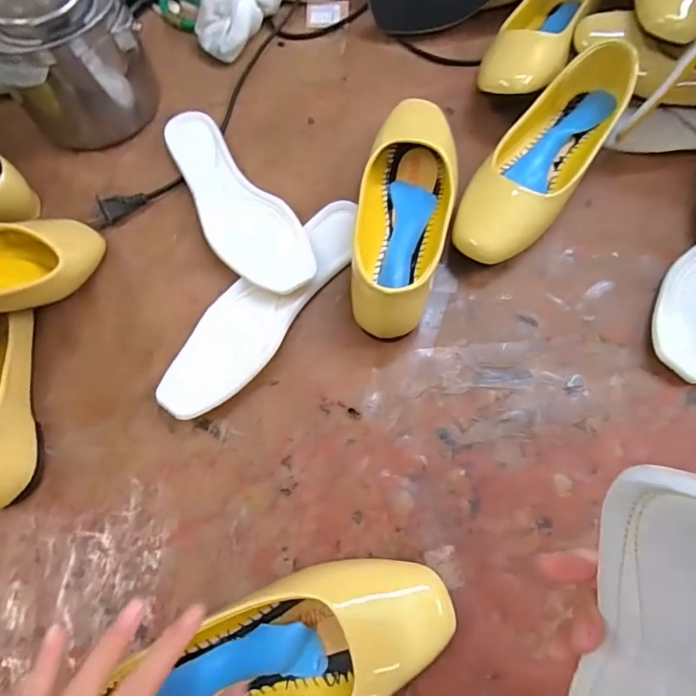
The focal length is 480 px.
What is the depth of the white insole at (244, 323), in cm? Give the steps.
Edge pixels: (348, 201), (174, 417)
Real size across the view ≈ 23.7 cm
Apparent size = √((348 - 174)² + (417 - 201)²) = 277 px
Distance = focal length · real size / apparent size = 480 · 23.7 / 277 = 41.1 cm
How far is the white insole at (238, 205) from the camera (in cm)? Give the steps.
Edge pixels: (165, 125), (306, 284)
Real size across the view ≈ 20.0 cm
Apparent size = √((306 - 165)² + (284 - 125)²) = 213 px
Distance = focal length · real size / apparent size = 480 · 20.0 / 213 = 45.1 cm
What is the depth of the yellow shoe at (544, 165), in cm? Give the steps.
Edge pixels: (628, 44), (468, 258)
Real size across the view ≈ 24.2 cm
Apparent size = √((628 - 468)² + (258 - 44)²) = 267 px
Distance = focal length · real size / apparent size = 480 · 24.2 / 267 = 43.5 cm
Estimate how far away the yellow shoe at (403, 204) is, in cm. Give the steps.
Edge pixels: (432, 101), (373, 336)
Real size across the view ≈ 21.1 cm
Apparent size = √((432 - 373)² + (336 - 101)²) = 242 px
Distance = focal length · real size / apparent size = 480 · 21.1 / 242 = 41.9 cm
